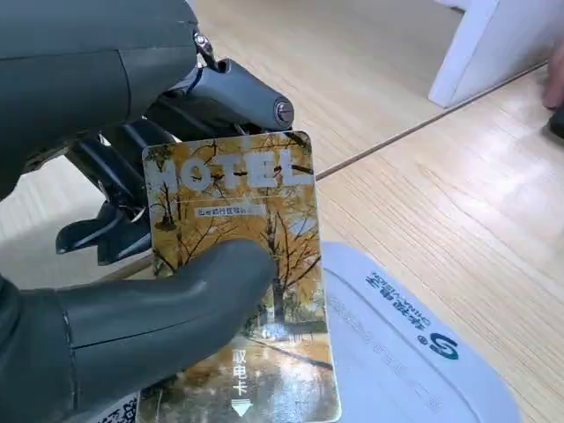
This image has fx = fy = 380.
Prompt: What's the extra depth of the surface at (x=541, y=129) beyond the surface at (x=508, y=196)? Report lengths in centimetres. A rough figure will do.
Response: 4cm

Prompt: Kindly provide the distance between the surface at (x=541, y=129) and the surface at (x=508, y=196). Report lengths in centimetres. A rough figure will do.
Response: 7cm

Prompt: Tell me the distance from the viewpoint to the surface at (x=479, y=145). Report lengths in centimetres. A rough figure will do.
Response: 20cm

Prompt: Give me the range from the camera to the surface at (x=472, y=202). Report lengths in centimetres. A rough figure will do.
Response: 18cm

